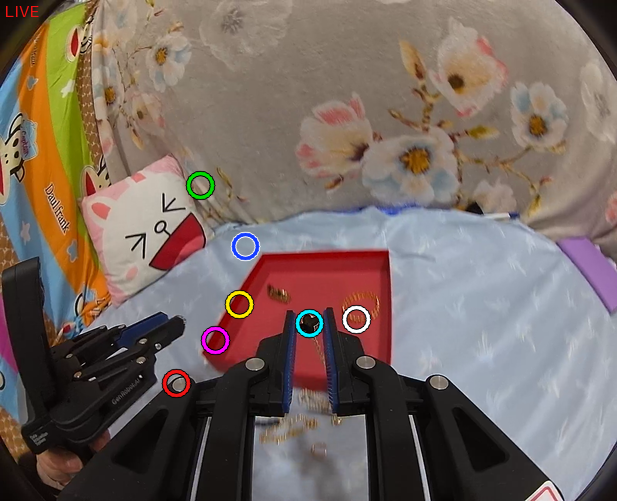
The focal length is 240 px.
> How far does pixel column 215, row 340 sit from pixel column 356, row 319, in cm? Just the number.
21.2
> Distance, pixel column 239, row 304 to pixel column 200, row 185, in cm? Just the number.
45.1
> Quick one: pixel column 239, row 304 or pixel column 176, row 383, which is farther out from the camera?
pixel column 239, row 304
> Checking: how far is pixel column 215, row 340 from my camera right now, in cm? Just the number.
31.1
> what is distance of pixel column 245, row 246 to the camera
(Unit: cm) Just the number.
57.2
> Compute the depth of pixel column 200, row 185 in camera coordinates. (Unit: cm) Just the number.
64.2
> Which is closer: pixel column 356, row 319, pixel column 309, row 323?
pixel column 309, row 323
